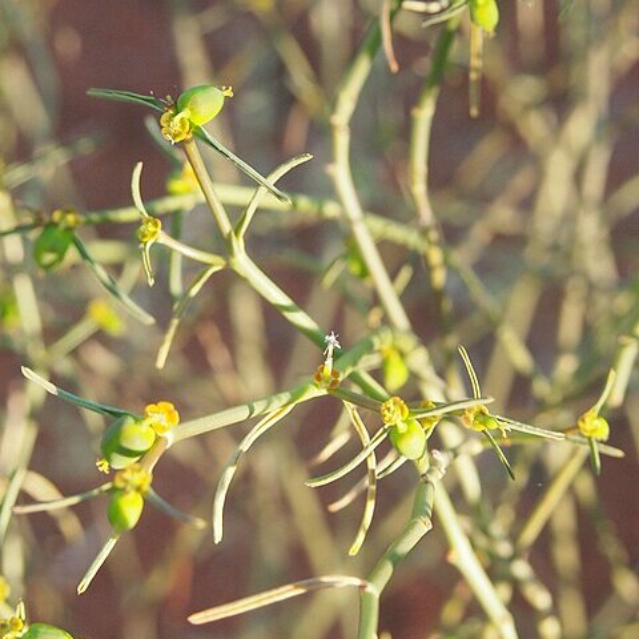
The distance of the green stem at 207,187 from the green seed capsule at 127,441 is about 0.027 m.
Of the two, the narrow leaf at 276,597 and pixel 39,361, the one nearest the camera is the narrow leaf at 276,597.
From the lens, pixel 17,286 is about 0.243 m away.
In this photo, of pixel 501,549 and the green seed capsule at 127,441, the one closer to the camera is the green seed capsule at 127,441.
